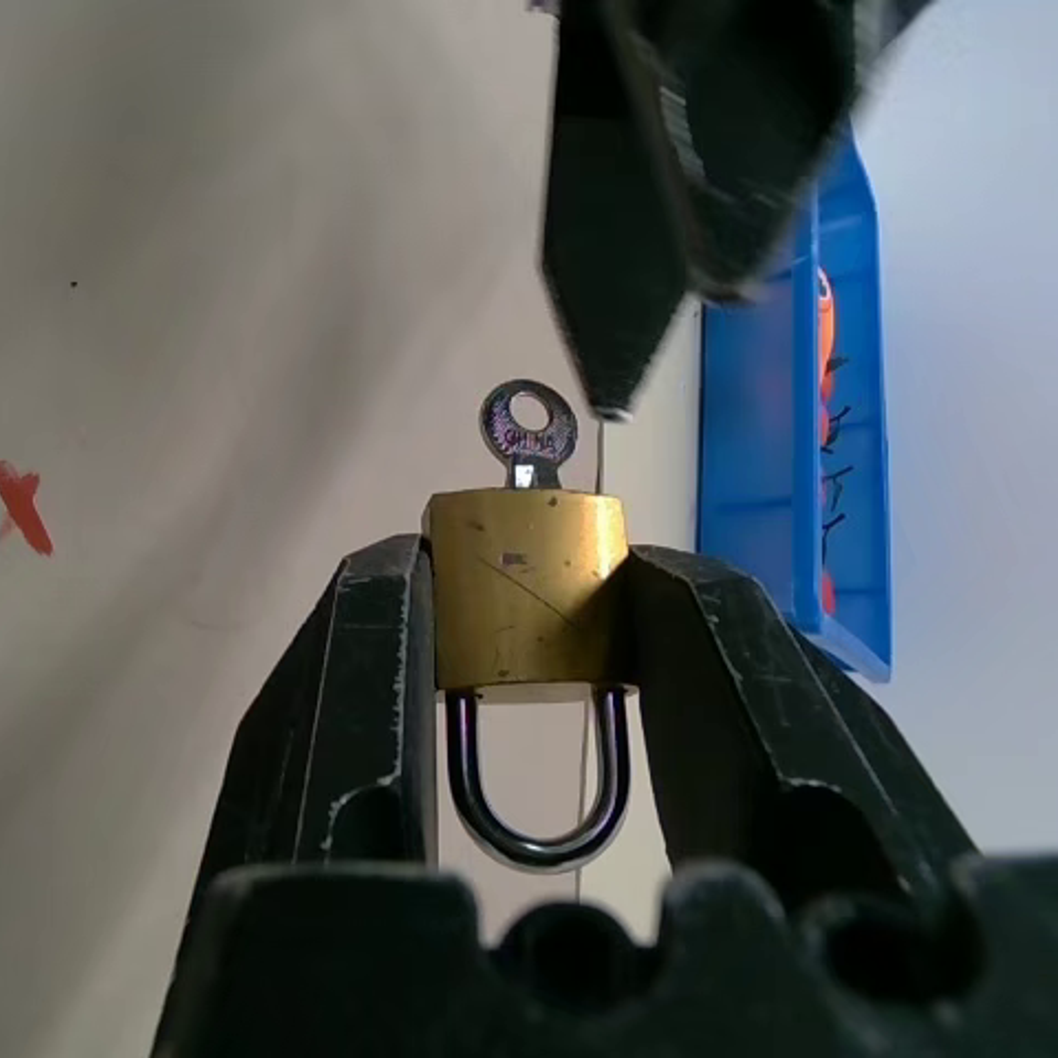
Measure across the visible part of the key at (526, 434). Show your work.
True size ≈ 1.3 cm
Endpoints: (481, 434), (578, 434)
Size in the image = 578 − 481 = 97 px
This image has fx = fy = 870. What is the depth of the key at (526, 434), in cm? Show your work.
Depth = focal length × true size ÷ size in the image = 870 × 1.3 ÷ 97 = 11.7 cm
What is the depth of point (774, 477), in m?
0.430
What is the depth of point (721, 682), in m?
0.069
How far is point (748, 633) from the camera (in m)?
0.074
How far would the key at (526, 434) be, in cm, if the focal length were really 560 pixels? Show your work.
Depth = focal length × true size ÷ size in the image = 560 × 1.3 ÷ 97 = 7.5 cm
